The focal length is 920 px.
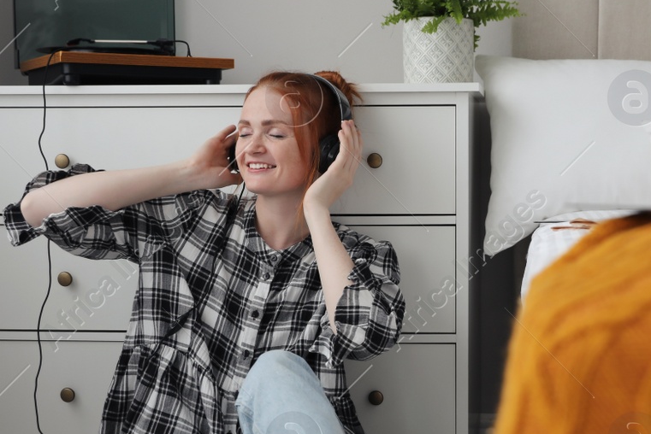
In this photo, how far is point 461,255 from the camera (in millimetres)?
1688

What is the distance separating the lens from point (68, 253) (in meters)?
1.79

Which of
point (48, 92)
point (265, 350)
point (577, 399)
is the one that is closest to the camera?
point (577, 399)

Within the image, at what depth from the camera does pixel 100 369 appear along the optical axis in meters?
1.79

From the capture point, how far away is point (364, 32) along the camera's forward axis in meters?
2.19

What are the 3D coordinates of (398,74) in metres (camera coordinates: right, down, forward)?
(0.17, -0.33, 2.18)

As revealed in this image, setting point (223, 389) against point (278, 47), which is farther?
point (278, 47)

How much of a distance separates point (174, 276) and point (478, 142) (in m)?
0.80

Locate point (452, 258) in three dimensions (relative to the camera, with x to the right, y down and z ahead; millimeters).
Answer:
(236, 77, 1690)

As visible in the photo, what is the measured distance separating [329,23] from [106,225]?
0.87 m

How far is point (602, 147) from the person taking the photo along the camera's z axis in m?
1.75

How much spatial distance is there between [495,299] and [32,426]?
3.26 feet

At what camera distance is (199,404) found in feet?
4.88

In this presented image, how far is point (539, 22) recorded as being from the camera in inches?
78.9

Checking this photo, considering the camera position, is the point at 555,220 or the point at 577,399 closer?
the point at 577,399

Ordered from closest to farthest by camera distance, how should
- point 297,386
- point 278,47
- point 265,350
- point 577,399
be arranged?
point 577,399 → point 297,386 → point 265,350 → point 278,47

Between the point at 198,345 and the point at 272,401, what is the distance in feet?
1.01

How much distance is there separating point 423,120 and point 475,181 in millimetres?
374

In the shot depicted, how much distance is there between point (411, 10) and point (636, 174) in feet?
1.82

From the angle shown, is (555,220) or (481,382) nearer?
(555,220)

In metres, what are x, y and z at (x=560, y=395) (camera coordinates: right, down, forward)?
(0.13, 0.10, 0.48)

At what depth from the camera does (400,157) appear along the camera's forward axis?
171 centimetres

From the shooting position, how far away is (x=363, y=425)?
1.70m
